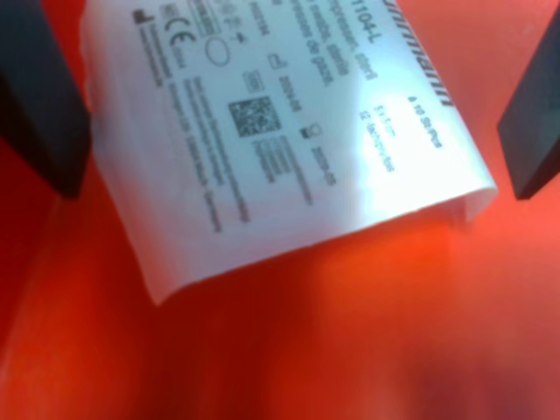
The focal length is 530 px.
Is pixel (258, 234) further away from the camera than pixel (48, 299)?
=> nope
Please give distance of pixel (48, 299) from pixel (127, 247). I need it in centimeters. No need to be exact. Leave out the unit.
=> 2
What's the z-distance of pixel (171, 299) from the camera (centimeters)? No need to be exact. Leave out the unit.
=> 11
What distance separates pixel (226, 26) from the camera (centimeters)? No need to be exact. Leave out the unit.
=> 11
